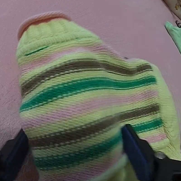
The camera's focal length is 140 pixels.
### Of the point at (47, 31) and the point at (140, 91), which has the smaller depth?
The point at (47, 31)

### I want to know how far the point at (102, 10) is from the camera.
Approx. 0.215 m

### Does the point at (108, 139) fall at a range of less than 0.2 m from the camera?
Yes

### How far are the point at (108, 139) and the point at (50, 38) from each other?
Approx. 0.082 m

